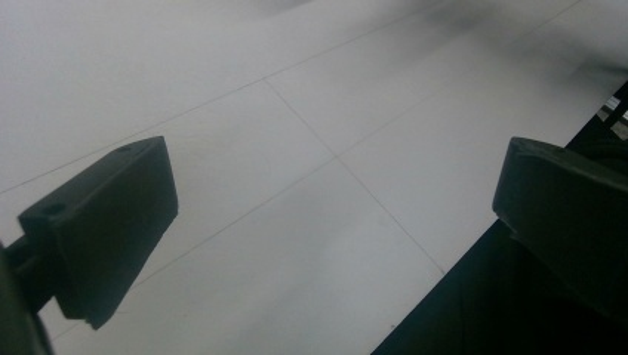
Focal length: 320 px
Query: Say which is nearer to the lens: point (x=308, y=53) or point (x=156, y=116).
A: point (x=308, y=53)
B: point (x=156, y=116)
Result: B: point (x=156, y=116)
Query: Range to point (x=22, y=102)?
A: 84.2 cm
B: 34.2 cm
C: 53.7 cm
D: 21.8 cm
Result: D: 21.8 cm
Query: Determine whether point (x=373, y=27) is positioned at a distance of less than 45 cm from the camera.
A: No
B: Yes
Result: B: Yes
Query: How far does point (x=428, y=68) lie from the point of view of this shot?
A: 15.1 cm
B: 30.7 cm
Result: B: 30.7 cm
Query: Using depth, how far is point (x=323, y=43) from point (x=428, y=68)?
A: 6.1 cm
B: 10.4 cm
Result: B: 10.4 cm
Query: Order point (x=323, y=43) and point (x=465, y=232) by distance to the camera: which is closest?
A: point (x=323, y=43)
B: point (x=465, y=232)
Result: B: point (x=465, y=232)
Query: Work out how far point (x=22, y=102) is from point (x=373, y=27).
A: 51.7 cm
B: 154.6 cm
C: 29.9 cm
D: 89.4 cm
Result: C: 29.9 cm
